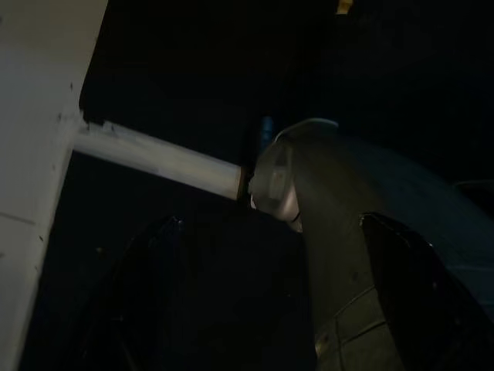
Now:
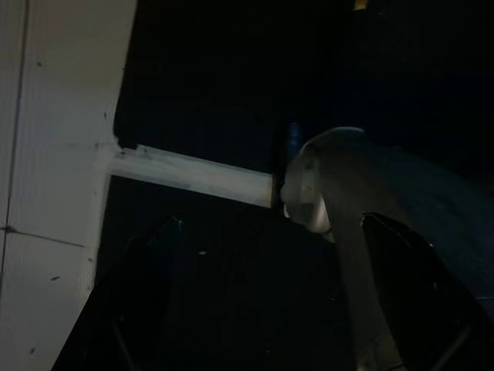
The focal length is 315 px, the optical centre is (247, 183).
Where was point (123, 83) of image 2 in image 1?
[95, 55]
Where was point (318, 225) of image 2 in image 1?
[285, 212]
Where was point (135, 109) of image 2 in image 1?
[105, 84]
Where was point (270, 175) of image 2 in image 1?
[239, 167]
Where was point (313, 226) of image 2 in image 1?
[280, 214]
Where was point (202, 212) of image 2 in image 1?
[166, 198]
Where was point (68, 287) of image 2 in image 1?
[13, 266]
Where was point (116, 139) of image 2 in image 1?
[82, 113]
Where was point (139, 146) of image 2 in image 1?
[106, 122]
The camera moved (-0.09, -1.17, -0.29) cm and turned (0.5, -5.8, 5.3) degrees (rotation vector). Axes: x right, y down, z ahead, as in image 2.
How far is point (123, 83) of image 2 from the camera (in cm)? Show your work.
Same point in image 1: (95, 55)
Lens distortion: small
With the camera's turn undone = (95, 55) rotated by (-0.5, 5.8, -5.3) degrees = (123, 76)
Parallax in y = 76 - 83 = -7 px, too small to triangulate
Estimated depth ~ 57.5 cm
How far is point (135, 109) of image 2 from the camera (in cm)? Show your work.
Same point in image 1: (105, 84)
Lens distortion: small
With the camera's turn undone = (105, 84) rotated by (-0.5, 5.8, -5.3) degrees = (134, 102)
Parallax in y = 102 - 109 = -7 px, too small to triangulate
Estimated depth ~ 58.3 cm
